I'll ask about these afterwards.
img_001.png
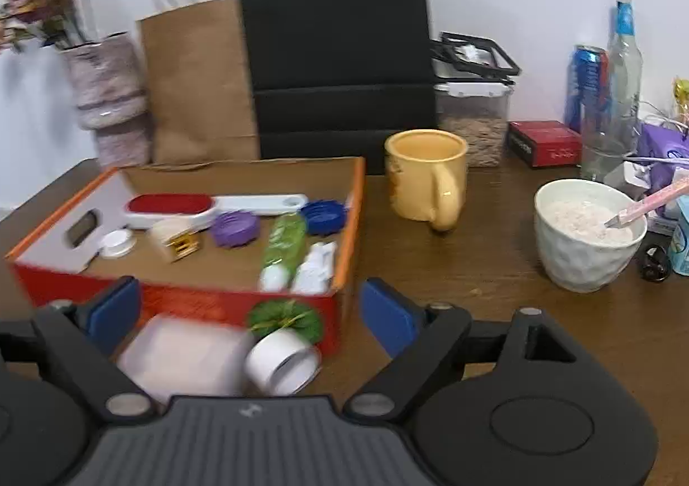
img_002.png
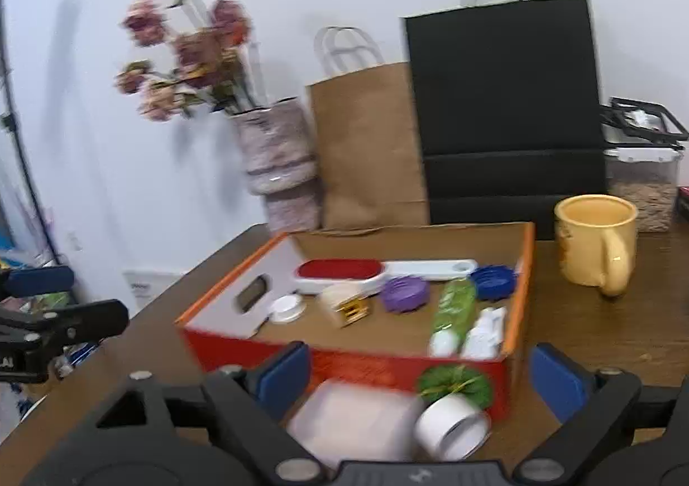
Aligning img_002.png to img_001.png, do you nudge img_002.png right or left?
Left
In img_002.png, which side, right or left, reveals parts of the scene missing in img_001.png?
Left
